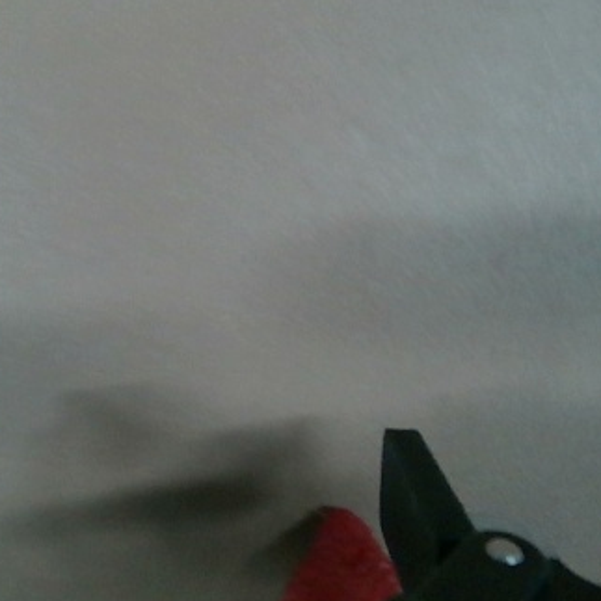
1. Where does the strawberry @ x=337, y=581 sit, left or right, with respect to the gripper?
Right
